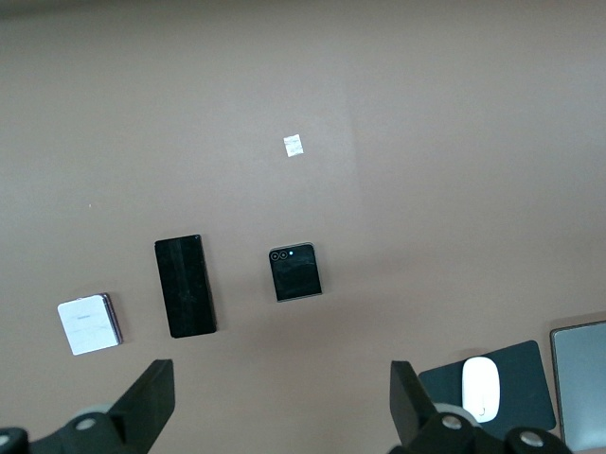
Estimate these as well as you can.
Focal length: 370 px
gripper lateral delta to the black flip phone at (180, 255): 185 millimetres left
